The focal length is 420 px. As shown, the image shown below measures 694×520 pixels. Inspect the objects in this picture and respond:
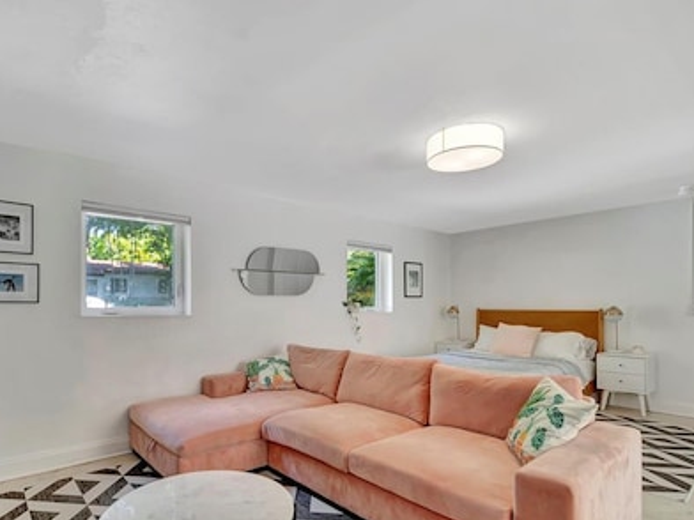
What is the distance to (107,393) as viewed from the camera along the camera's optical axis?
294 cm

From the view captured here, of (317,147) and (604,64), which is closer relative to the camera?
(604,64)

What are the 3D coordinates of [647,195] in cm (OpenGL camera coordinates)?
(292, 59, -456)

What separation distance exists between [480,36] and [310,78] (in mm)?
751

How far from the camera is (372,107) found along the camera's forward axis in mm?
2422

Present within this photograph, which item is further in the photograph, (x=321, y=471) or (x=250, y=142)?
(x=250, y=142)

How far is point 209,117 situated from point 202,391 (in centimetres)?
223

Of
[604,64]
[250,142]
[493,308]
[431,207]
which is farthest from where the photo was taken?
[493,308]

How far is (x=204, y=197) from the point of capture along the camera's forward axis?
3.71 meters

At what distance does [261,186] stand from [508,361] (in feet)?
10.5

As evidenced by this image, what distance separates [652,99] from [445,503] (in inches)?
90.9

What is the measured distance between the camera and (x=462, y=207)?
16.0 feet

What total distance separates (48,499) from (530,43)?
3.40 metres

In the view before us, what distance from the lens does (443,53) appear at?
77.1 inches

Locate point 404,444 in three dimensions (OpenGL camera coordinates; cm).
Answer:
(29, -98, -216)

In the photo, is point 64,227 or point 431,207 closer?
point 64,227

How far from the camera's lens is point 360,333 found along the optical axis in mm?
5057

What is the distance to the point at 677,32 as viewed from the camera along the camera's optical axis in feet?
6.31

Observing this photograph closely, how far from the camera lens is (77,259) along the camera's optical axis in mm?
2921

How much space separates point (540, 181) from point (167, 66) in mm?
3151

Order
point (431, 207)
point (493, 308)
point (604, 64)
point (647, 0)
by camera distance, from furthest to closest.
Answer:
1. point (493, 308)
2. point (431, 207)
3. point (604, 64)
4. point (647, 0)

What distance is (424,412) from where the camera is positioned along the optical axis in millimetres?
2707

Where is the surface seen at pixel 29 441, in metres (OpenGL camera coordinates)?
(-2.16, -1.23, -2.55)
